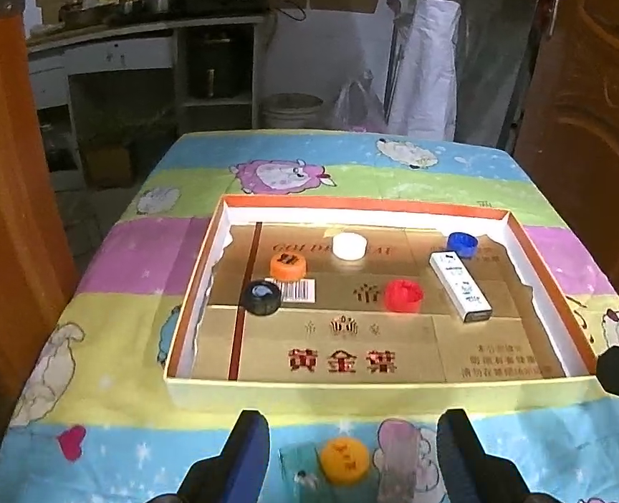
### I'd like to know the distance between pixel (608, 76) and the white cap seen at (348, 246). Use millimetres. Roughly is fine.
It's about 763 millimetres.

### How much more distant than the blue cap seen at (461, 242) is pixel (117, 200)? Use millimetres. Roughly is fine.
Something like 1375 millimetres.

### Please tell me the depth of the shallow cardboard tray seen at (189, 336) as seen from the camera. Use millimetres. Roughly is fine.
I'd estimate 302 millimetres.

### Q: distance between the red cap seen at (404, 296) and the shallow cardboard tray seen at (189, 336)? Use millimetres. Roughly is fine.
Straight line: 169 millimetres.

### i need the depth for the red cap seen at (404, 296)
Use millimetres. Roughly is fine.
It's 343 millimetres away.

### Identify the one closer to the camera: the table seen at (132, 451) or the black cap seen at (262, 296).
The table is closer to the camera.

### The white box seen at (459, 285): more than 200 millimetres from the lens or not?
Yes.

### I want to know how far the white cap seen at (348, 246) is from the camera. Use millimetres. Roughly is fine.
That's 397 millimetres.

